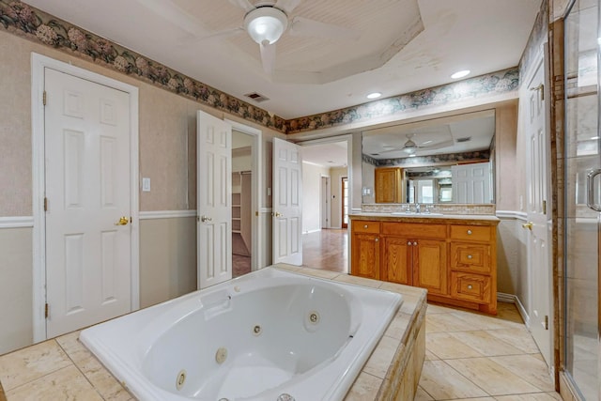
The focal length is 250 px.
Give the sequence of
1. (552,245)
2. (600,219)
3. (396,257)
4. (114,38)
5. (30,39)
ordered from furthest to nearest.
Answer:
(396,257) → (114,38) → (30,39) → (552,245) → (600,219)

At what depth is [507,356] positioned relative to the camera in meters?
1.65

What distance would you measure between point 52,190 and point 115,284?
0.83 metres

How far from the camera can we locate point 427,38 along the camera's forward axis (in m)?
1.90

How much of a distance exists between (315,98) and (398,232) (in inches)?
73.2

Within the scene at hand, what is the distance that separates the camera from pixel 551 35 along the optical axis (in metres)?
1.32

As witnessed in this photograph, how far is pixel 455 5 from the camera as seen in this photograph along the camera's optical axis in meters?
1.57

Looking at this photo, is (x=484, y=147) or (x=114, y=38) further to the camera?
(x=484, y=147)

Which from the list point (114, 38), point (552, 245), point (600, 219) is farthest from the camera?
point (114, 38)

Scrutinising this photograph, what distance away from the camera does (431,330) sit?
2.00m

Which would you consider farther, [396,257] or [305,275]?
[396,257]

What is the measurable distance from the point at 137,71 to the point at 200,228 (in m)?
1.50

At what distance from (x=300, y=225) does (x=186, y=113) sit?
2281 mm

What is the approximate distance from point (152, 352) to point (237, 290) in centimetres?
56

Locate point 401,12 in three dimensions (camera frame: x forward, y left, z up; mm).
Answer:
(1785, -717, 1333)

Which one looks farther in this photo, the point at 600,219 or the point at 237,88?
the point at 237,88

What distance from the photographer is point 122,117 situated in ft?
6.88

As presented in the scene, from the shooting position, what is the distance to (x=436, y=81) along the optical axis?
8.54ft

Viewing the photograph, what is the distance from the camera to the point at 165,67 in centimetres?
241

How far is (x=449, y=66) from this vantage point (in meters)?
2.31

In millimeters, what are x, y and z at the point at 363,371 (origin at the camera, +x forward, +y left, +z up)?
(811, -204, -551)

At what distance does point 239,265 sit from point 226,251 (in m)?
1.22

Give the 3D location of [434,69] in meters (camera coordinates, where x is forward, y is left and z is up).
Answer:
(2.36, -1.26, 1.23)
